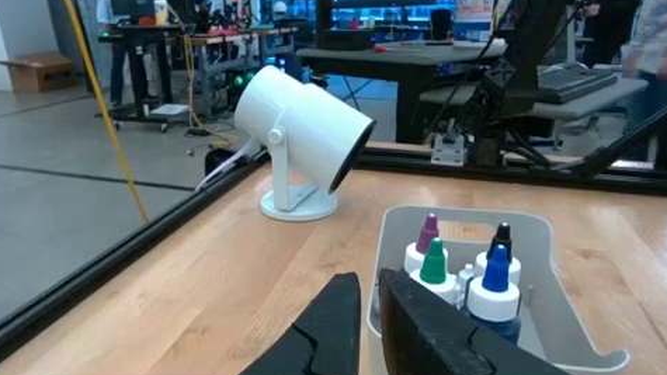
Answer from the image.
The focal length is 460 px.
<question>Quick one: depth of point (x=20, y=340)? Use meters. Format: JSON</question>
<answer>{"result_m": 0.353}</answer>
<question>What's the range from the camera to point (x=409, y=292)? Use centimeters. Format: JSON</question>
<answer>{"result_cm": 8.9}</answer>
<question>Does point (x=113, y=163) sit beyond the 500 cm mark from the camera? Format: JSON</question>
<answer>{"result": false}</answer>
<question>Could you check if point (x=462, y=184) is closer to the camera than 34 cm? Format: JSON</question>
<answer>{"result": false}</answer>
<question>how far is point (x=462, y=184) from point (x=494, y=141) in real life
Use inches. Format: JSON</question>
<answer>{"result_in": 3.5}</answer>
